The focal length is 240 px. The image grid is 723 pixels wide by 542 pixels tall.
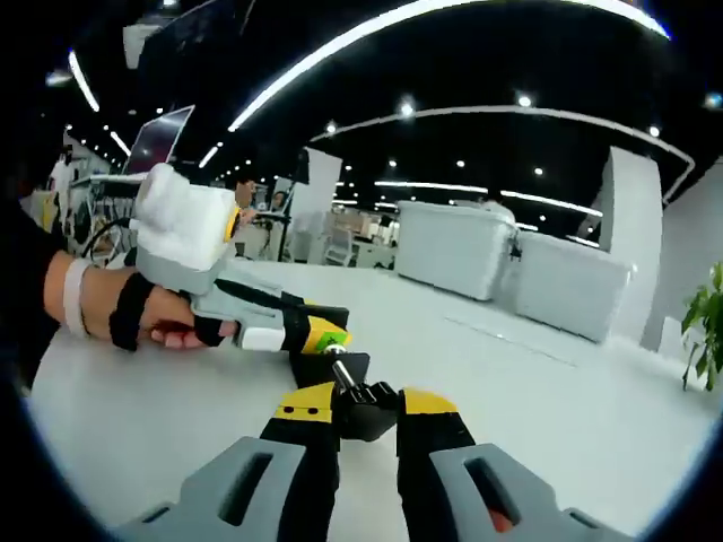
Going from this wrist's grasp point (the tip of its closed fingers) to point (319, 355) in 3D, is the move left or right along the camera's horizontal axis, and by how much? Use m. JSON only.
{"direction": "left", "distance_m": 0.048}

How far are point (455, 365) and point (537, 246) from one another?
511 millimetres

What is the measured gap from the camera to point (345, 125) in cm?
364.6

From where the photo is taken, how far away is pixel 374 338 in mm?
288

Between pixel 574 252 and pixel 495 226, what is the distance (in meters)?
0.255

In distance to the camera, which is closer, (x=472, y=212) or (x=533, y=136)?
(x=472, y=212)

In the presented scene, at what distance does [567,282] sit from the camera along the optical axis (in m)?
0.502

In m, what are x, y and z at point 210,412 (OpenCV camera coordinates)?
(-0.097, 0.084, 0.101)

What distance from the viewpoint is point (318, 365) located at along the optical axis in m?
0.153

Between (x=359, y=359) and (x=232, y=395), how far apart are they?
0.305ft

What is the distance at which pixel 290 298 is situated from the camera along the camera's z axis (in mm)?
196

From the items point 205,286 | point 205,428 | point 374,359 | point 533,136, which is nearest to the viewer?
point 205,428

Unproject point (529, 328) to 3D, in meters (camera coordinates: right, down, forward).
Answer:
(0.377, 0.134, 0.479)

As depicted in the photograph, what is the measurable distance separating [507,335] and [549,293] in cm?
29.4

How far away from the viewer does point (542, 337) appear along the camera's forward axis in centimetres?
42.1

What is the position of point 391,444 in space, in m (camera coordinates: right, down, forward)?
(0.012, 0.106, 0.120)

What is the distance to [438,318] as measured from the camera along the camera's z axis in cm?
42.8

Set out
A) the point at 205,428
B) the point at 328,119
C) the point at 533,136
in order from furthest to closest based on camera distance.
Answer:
the point at 328,119 → the point at 533,136 → the point at 205,428

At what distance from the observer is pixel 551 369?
10.12 inches

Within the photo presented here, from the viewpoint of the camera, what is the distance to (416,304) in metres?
0.510

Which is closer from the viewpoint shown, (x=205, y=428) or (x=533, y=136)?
(x=205, y=428)

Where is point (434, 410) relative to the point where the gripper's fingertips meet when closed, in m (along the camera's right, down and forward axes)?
(0.013, -0.002, -0.047)

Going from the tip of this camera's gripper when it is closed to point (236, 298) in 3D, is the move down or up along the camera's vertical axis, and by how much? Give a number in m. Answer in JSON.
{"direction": "up", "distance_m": 0.037}

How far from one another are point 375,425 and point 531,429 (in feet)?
0.487

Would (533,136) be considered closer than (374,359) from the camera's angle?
No

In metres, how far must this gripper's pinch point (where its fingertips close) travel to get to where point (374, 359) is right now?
0.110

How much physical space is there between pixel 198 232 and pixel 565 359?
50.0cm
